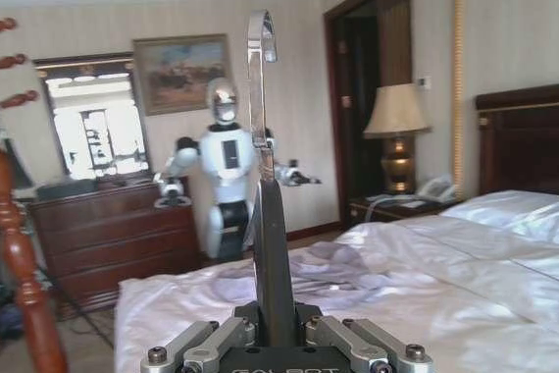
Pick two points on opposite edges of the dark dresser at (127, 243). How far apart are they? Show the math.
True size ≈ 113.7 cm
Endpoints: (45, 259), (195, 231)
Apparent size = √((195 − 45)² + (259 − 231)²) = 153 px
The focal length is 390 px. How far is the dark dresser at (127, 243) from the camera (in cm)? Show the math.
Distance = focal length × true size ÷ apparent size = 390 × 113.7 ÷ 153 = 289.8 cm
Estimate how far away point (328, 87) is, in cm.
377.9
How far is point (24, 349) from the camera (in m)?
2.494
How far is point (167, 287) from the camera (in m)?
1.549
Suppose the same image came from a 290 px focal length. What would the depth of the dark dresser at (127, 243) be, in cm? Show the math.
Distance = focal length × true size ÷ apparent size = 290 × 113.7 ÷ 153 = 215.5 cm
